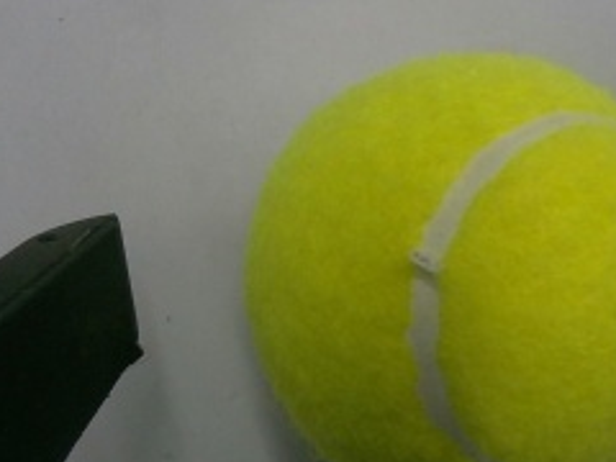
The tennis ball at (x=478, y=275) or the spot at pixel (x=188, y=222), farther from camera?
spot at pixel (x=188, y=222)
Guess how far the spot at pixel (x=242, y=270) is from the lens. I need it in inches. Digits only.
5.0
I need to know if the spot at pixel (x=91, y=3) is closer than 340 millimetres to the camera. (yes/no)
Yes
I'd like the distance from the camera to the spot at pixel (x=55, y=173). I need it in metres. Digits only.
0.142
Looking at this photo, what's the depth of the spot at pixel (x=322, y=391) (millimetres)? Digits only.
68
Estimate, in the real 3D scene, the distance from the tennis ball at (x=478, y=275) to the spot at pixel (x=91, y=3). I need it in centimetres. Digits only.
14.0
